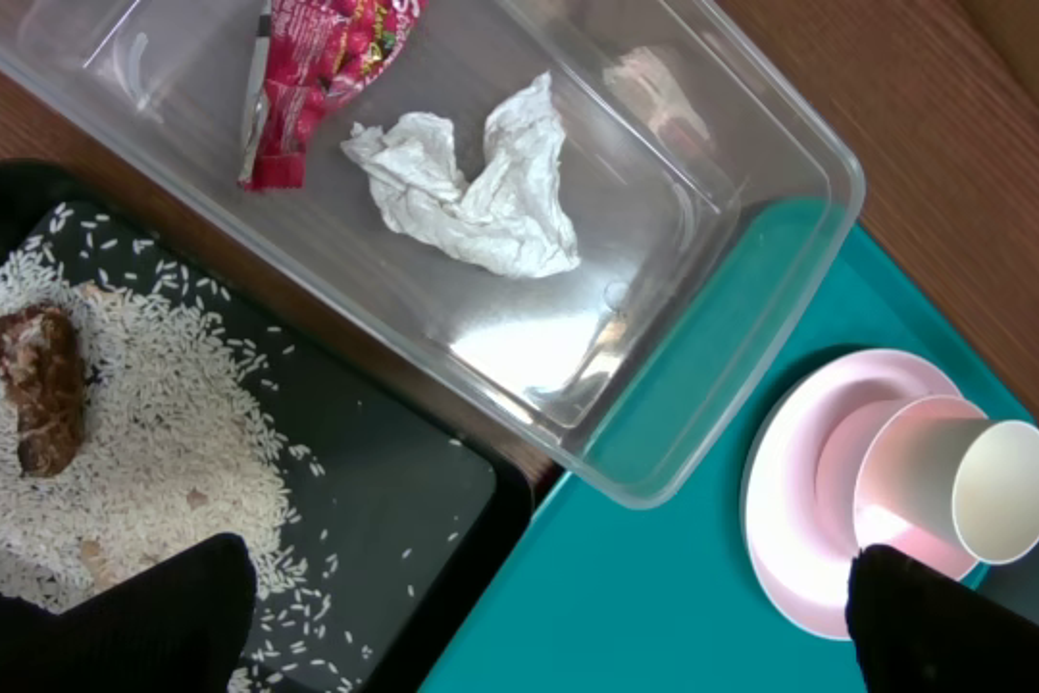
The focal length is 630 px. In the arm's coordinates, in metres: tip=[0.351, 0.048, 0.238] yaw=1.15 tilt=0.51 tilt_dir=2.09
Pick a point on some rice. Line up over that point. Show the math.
Rice: pixel (181, 439)
Spot straight below the gripper: (407, 388)
Offset right in the image ≈ -0.104 m
Offset up in the image ≈ -0.022 m
Image right, in the arm's axes = (cos(yaw), sin(yaw)) = (cos(1.15), sin(1.15)) = (0.408, 0.913)
Image up, in the arm's axes = (-sin(yaw), cos(yaw)) = (-0.913, 0.408)
Move = offset right * image right + offset up * image up = -0.104 * (0.408, 0.913) + (-0.022) * (-0.913, 0.408) = (-0.022, -0.104) m
Goal = tip + move = (0.351, 0.048) + (-0.022, -0.104) = (0.329, -0.056) m
Distance to move = sqrt((-0.022)^2 + (-0.104)^2) = 0.106 m
Lined up to begin with (within 0.02 m)? 0.106 >= 0.02, so no
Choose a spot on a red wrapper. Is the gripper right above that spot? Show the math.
Red wrapper: pixel (331, 41)
Spot straight below the gripper: (407, 388)
Offset right in the image ≈ -0.035 m
Offset up in the image ≈ 0.160 m
Image right, in the arm's axes = (cos(yaw), sin(yaw)) = (cos(1.15), sin(1.15)) = (0.408, 0.913)
Image up, in the arm's axes = (-sin(yaw), cos(yaw)) = (-0.913, 0.408)
Move = offset right * image right + offset up * image up = -0.035 * (0.408, 0.913) + 0.160 * (-0.913, 0.408) = (-0.160, 0.033) m
Goal = tip + move = (0.351, 0.048) + (-0.160, 0.033) = (0.191, 0.081) m
Distance to move = sqrt((-0.160)^2 + 0.033^2) = 0.163 m
Lined up (within 0.02 m)? 0.163 >= 0.02, so no
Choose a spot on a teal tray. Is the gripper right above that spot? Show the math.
Teal tray: pixel (622, 607)
Spot straight below the gripper: (407, 388)
Offset right in the image ≈ 0.124 m
Offset up in the image ≈ -0.133 m
Image right, in the arm's axes = (cos(yaw), sin(yaw)) = (cos(1.15), sin(1.15)) = (0.408, 0.913)
Image up, in the arm's axes = (-sin(yaw), cos(yaw)) = (-0.913, 0.408)
Move = offset right * image right + offset up * image up = 0.124 * (0.408, 0.913) + (-0.133) * (-0.913, 0.408) = (0.172, 0.059) m
Goal = tip + move = (0.351, 0.048) + (0.172, 0.059) = (0.523, 0.107) m
Distance to move = sqrt(0.172^2 + 0.059^2) = 0.182 m
Lined up (within 0.02 m)? 0.182 >= 0.02, so no
